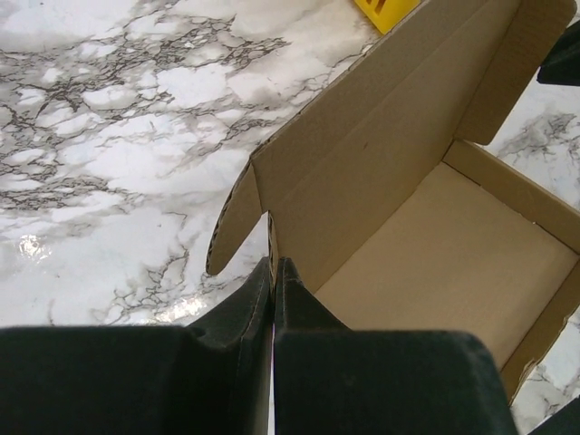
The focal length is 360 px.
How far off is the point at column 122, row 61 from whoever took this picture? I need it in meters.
About 0.294 meters
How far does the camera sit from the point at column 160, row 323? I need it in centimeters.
About 23.8 centimeters
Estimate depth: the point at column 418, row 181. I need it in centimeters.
About 28.5 centimeters
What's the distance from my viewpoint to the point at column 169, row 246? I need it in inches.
About 10.0 inches
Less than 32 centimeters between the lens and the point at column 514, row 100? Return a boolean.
True
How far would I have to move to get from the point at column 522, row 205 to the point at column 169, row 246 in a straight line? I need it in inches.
About 11.2 inches
